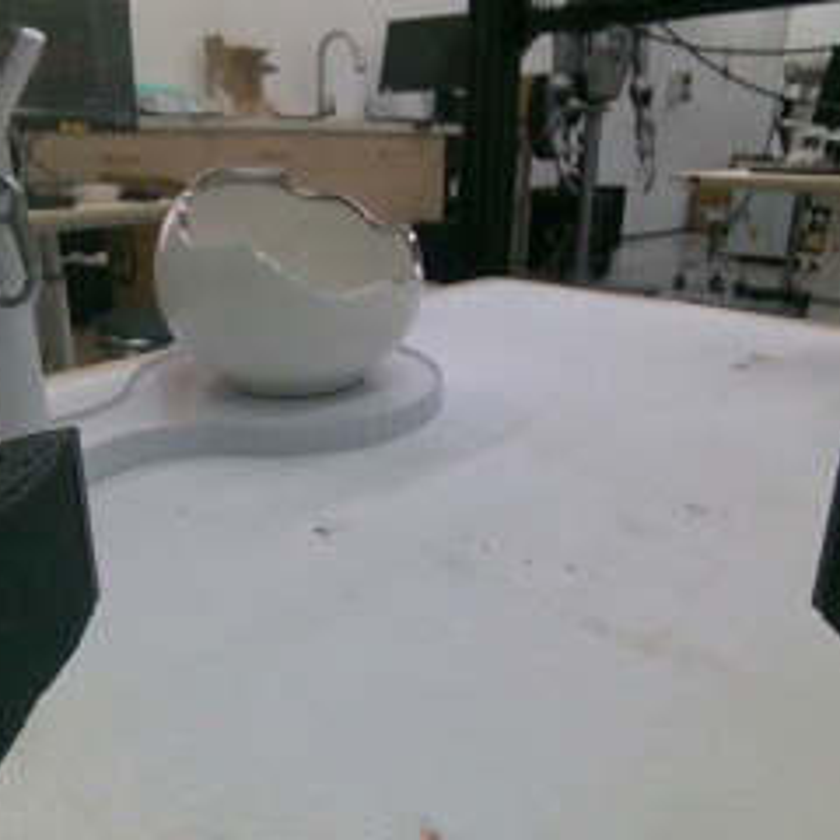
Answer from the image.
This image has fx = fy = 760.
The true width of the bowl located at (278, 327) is 12.5cm.
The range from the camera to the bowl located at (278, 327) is 34.2cm.
